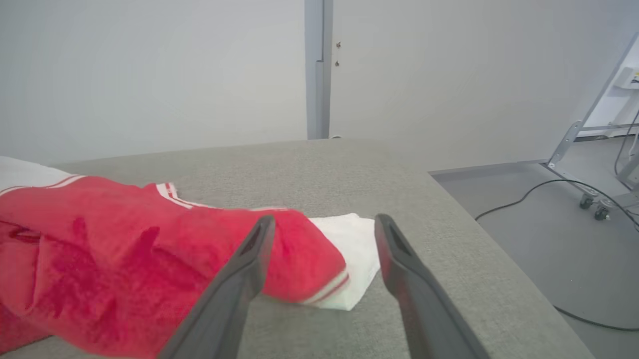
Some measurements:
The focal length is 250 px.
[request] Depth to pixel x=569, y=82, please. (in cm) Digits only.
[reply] 82.1
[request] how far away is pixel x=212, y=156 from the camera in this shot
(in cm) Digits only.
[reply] 36.8
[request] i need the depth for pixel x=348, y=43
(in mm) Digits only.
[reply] 549
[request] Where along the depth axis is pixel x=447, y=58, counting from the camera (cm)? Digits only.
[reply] 63.9
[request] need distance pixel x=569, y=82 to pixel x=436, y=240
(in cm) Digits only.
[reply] 103.0
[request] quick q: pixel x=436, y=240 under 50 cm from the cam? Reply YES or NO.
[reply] YES
